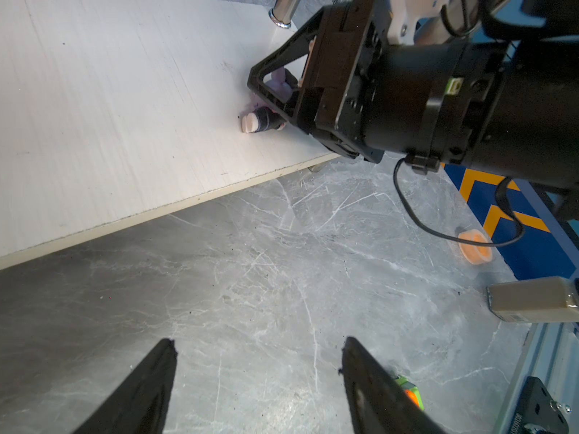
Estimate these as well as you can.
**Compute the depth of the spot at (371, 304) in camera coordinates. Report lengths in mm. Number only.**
300

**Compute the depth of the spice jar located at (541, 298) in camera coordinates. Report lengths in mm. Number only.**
376

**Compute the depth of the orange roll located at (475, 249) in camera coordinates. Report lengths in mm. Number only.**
441

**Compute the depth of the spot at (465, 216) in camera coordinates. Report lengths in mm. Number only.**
487

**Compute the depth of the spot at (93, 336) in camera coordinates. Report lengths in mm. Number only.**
159

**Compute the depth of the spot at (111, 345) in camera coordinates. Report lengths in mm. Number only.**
163

